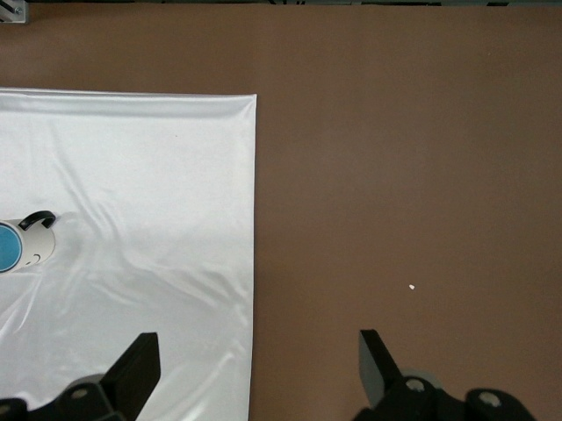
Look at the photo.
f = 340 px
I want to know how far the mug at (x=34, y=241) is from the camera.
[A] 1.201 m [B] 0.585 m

[B] 0.585 m

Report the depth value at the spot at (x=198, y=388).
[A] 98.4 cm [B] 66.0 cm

[B] 66.0 cm

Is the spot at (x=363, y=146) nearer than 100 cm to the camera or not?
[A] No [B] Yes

[B] Yes

